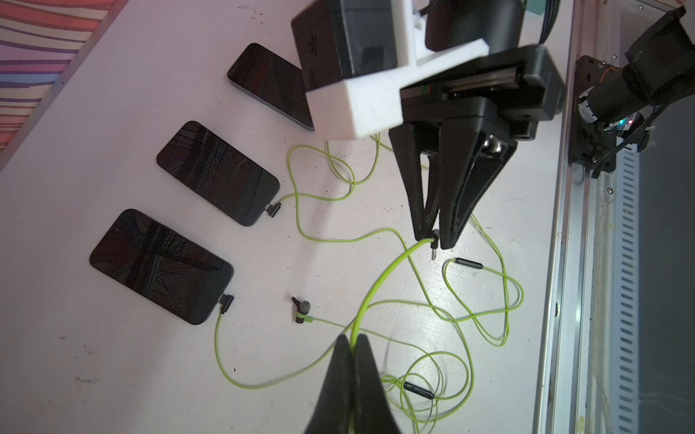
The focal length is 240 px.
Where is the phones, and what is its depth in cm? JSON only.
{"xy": [220, 173], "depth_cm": 31.3}
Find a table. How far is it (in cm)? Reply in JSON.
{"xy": [113, 357], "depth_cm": 26.1}
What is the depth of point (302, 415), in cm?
26.6
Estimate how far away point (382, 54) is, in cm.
8.7
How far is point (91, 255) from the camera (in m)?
0.275
